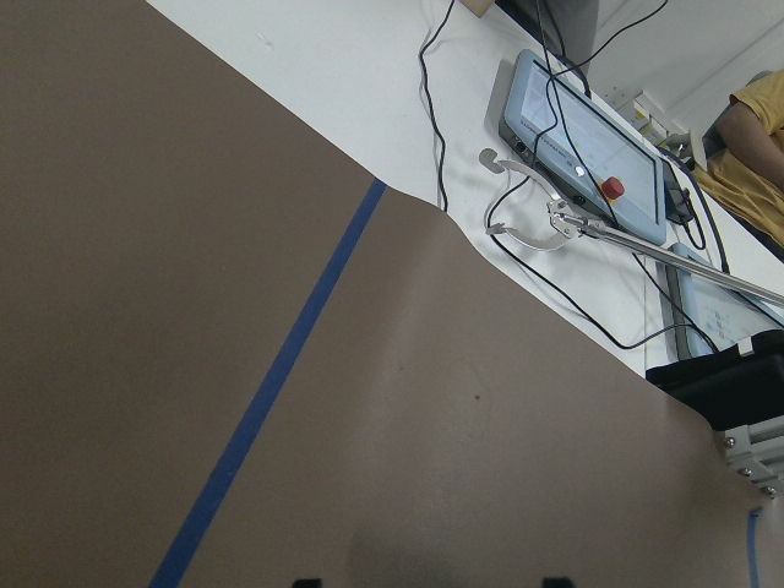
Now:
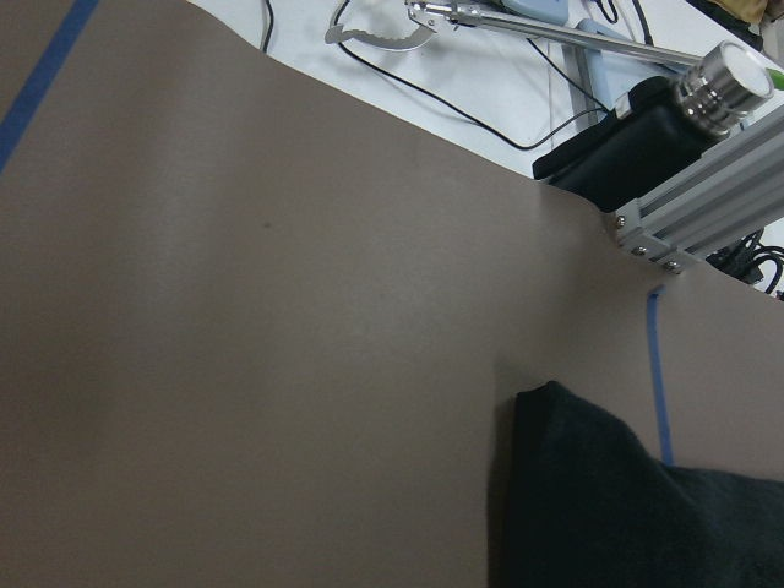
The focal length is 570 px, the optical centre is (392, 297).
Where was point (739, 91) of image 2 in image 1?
out of view
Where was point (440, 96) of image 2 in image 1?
[563, 290]
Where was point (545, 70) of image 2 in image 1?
[642, 280]
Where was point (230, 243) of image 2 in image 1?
[452, 408]
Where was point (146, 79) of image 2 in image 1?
[403, 263]
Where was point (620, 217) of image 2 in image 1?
[730, 438]
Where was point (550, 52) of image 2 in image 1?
[646, 265]
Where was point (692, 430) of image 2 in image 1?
out of view
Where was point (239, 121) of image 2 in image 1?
[461, 307]
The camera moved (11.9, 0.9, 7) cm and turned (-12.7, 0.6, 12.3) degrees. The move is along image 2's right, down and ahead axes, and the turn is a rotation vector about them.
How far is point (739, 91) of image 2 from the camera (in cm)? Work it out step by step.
In image 1: out of view, so can't triangulate
Estimated depth ≈ 35.9 cm
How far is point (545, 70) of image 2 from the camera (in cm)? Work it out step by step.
In image 1: (642, 280)
Lens distortion: small
With the camera's turn undone = (642, 280) rotated by (12.7, -0.6, -12.3) degrees = (622, 97)
Parallax in x = 622 − 545 = 77 px
Pixels from centre = 622 − 392 = 230 px
Depth = (focal length × move right − pixels from centre × move ahead) ÷ parallax = (570 × 11.9 − 230 × 7) ÷ 77 = (6783 − 1610) ÷ 77 = 5173 ÷ 77 = 67.2 cm
